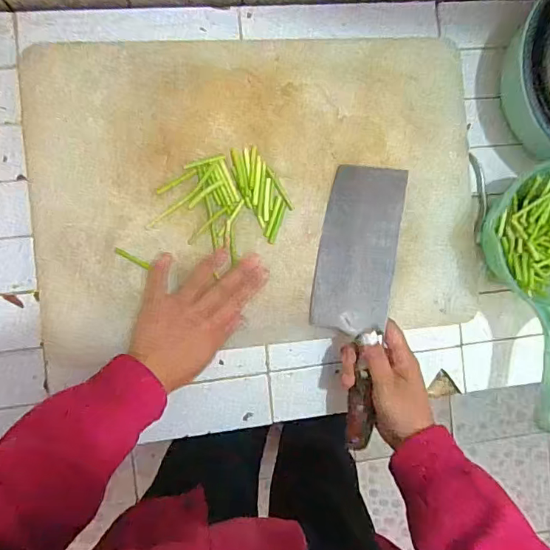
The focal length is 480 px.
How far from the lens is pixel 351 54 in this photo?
53.8 centimetres

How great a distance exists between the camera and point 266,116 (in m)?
0.53

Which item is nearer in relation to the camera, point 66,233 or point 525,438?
point 66,233

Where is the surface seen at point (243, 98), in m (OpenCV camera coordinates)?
(-0.034, -0.196, 0.529)

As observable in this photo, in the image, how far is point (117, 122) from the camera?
51.5 centimetres

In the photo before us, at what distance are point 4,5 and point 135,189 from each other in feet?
0.80

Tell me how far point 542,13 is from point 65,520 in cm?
66.5

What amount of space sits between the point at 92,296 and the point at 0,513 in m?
0.22

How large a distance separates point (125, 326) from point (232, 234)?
15.3cm

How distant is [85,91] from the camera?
1.680 ft

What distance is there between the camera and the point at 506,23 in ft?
1.88

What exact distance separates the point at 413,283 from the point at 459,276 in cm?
5.9

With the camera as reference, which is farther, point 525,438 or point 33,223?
point 525,438

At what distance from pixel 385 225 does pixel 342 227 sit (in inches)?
1.85

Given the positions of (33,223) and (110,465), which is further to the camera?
(33,223)

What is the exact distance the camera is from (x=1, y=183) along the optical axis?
0.52 m

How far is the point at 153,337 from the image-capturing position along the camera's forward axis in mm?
500

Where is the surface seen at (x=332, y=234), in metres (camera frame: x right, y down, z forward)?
(0.065, -0.046, 0.538)

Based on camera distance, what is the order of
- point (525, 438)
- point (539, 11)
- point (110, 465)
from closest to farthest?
point (110, 465)
point (539, 11)
point (525, 438)

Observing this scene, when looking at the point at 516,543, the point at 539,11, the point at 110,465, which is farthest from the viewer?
the point at 539,11

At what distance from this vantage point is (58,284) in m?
0.51

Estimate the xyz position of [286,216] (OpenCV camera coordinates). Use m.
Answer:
(0.013, -0.066, 0.536)

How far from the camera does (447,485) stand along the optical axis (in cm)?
41.9
